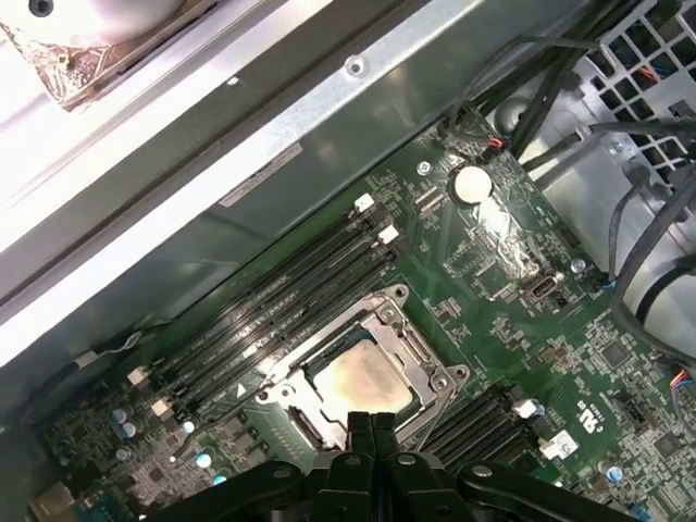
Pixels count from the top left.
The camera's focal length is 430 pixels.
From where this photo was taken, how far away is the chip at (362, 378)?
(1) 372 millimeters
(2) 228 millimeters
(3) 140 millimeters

(2)

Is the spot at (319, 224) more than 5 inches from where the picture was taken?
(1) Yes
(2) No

(1)

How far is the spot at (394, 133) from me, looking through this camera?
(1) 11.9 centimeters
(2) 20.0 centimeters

(2)

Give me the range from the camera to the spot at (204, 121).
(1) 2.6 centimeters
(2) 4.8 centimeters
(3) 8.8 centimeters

(3)

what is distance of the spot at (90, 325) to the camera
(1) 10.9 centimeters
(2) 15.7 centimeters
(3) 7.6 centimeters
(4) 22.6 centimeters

(2)

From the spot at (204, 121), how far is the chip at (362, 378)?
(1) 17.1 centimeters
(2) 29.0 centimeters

(1)

